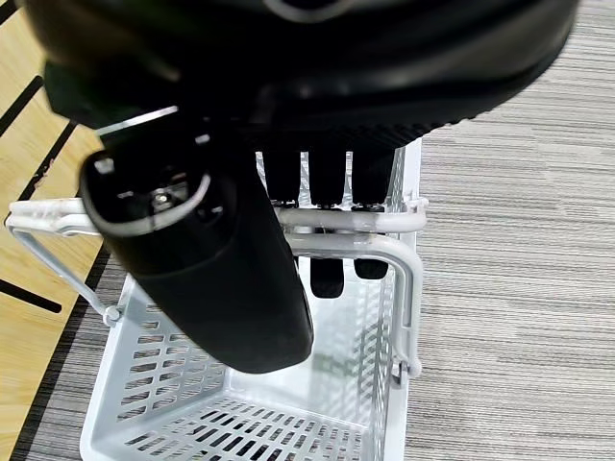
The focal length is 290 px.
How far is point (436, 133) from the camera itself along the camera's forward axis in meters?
0.905

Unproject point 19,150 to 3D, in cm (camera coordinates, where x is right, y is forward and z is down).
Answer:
(-45.0, 44.7, -14.0)

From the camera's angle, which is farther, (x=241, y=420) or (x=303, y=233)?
(x=241, y=420)

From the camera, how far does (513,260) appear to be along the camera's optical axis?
66.3 cm

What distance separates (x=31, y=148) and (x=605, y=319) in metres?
1.115

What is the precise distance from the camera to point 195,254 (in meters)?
0.057

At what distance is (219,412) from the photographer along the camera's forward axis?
327 mm

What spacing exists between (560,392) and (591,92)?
102.8 cm

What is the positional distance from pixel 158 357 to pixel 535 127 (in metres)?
1.145

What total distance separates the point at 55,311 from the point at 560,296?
3.292ft

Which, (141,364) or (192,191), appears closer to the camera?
(192,191)

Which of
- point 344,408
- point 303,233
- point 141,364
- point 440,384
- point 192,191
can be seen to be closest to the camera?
point 192,191

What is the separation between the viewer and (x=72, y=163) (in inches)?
21.48

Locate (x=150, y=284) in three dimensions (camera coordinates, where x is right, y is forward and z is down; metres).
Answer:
(-0.033, 0.061, 0.010)

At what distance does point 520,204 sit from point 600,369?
39.7 centimetres

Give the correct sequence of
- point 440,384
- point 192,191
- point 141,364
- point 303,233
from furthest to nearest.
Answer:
point 440,384
point 141,364
point 303,233
point 192,191

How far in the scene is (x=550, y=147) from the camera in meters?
0.838

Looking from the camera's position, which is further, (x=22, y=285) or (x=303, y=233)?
(x=22, y=285)

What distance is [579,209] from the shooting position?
28.35 inches

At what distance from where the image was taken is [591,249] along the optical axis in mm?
663

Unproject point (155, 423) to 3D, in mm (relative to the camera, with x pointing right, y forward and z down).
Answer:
(-145, 276, 176)

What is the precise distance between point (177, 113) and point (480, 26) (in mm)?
50

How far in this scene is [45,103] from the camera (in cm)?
48.5
